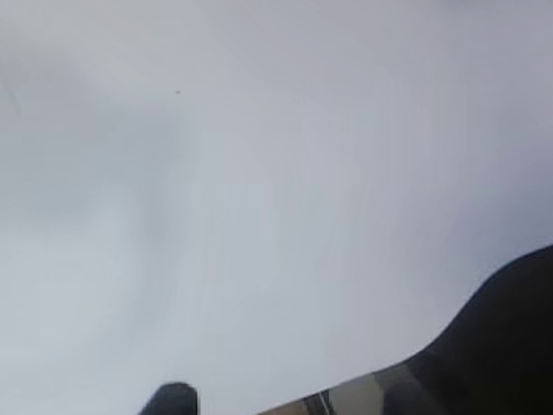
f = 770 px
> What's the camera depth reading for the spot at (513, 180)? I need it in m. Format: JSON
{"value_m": 0.30}
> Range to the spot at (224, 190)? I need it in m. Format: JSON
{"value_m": 0.29}
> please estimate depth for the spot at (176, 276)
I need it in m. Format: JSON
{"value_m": 0.29}
